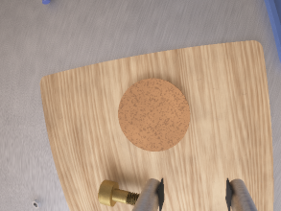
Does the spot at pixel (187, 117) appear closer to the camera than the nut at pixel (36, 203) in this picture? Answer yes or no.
yes
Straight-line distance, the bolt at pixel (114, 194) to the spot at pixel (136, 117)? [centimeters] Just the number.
11.4
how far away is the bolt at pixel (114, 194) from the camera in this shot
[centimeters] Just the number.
29.1
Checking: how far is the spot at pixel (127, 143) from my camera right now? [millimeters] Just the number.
305
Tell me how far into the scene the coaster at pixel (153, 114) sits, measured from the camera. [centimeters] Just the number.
28.6
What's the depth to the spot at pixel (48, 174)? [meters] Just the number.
0.357
